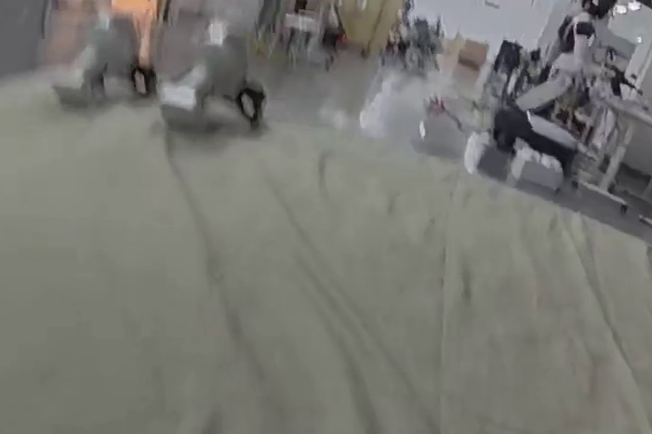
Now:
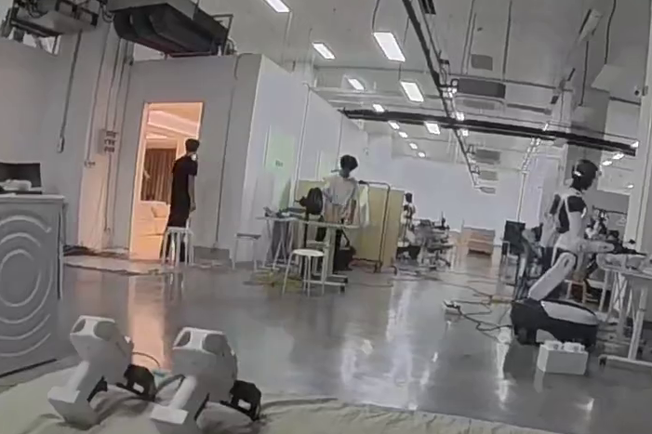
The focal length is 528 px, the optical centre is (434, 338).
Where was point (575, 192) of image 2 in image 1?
[587, 18]
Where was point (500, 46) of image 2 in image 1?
out of view
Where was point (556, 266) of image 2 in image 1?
[551, 83]
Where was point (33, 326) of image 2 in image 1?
[14, 56]
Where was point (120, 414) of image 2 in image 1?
[121, 104]
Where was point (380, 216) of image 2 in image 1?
[378, 3]
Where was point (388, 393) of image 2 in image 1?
hidden
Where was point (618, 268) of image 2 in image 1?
[610, 106]
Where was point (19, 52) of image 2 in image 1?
out of view
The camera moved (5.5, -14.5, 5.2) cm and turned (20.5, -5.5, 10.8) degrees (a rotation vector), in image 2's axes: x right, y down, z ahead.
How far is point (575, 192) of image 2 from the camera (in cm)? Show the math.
In image 1: (587, 18)
Lens distortion: too large to triangulate
Depth by eye ≈ 411.0 cm
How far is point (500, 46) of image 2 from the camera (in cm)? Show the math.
In image 1: out of view, so can't triangulate
Depth by eye ≈ 699.4 cm
